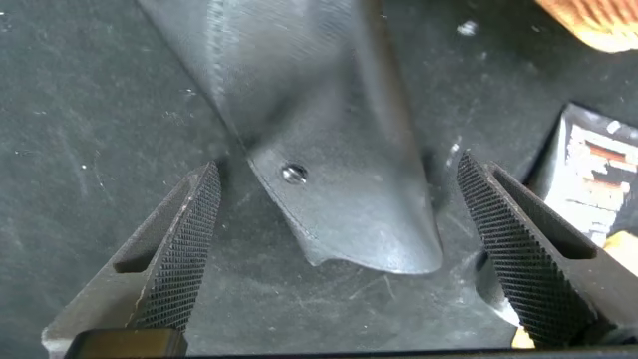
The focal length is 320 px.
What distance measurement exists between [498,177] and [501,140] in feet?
0.273

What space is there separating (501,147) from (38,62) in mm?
210

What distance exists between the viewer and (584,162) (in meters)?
0.175

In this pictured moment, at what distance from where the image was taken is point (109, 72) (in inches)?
4.63

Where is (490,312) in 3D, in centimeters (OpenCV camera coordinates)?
(15.3, 11.5, 27.3)

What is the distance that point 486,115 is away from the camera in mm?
161

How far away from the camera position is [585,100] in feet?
0.552

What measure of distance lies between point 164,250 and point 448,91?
0.444 feet

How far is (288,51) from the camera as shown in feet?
0.314

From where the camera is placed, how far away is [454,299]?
250 millimetres

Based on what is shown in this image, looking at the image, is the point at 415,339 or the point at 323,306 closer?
the point at 323,306

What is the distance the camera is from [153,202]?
151 mm

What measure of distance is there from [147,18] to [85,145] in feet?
0.190

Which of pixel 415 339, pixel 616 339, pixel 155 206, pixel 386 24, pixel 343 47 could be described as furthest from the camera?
pixel 415 339

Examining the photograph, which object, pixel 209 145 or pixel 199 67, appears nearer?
pixel 199 67

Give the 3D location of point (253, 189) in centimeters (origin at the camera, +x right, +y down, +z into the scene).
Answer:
(-2.9, 0.6, 15.8)

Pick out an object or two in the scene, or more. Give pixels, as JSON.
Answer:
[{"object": "black glasses case", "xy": [329, 150]}]

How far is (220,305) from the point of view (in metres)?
0.199
